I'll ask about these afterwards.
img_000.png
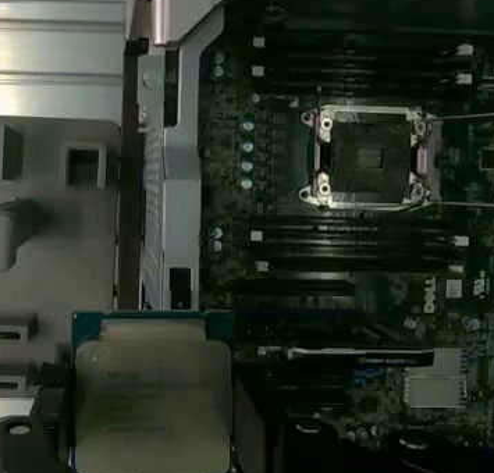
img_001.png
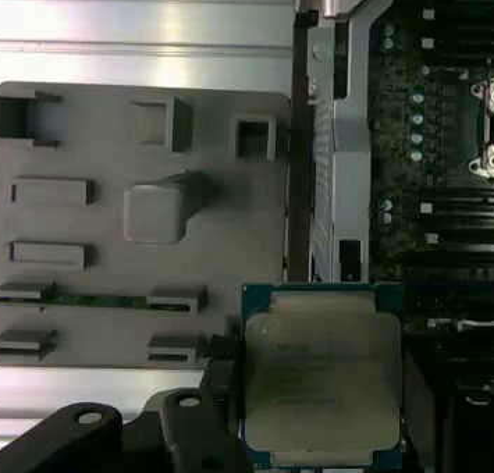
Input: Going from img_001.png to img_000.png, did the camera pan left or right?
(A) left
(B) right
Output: B
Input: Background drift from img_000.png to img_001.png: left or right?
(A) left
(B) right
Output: B
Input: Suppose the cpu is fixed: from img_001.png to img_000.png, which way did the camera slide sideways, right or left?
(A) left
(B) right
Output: B
